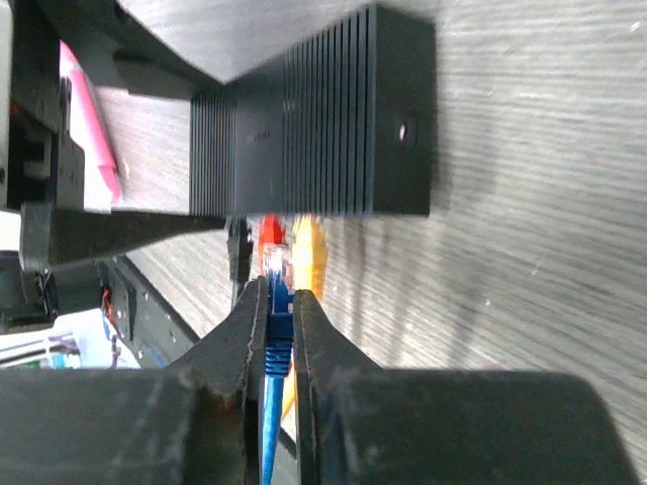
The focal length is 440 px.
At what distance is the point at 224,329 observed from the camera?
9.9 cm

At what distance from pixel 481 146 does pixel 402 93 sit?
0.100 ft

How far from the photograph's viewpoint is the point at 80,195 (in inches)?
8.50

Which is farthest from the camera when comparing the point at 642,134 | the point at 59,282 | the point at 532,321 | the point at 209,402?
the point at 59,282

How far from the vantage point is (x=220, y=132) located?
0.700 ft

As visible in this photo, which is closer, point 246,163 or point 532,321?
point 532,321

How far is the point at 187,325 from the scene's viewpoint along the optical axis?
0.367 m

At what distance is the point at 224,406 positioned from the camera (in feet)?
0.143

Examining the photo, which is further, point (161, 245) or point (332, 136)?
point (161, 245)

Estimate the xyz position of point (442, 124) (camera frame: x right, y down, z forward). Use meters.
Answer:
(0.040, -0.040, 0.153)

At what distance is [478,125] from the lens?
0.471 feet

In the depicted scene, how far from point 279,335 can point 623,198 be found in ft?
0.314

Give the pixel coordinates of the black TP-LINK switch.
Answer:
(315, 130)

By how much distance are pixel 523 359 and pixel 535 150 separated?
0.065m

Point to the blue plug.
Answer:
(279, 323)

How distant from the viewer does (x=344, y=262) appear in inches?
7.93

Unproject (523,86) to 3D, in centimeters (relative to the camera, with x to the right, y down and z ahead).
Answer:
(5.8, -4.6, 13.2)

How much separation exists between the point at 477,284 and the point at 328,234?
0.077 metres

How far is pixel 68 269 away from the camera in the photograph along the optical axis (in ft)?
1.598
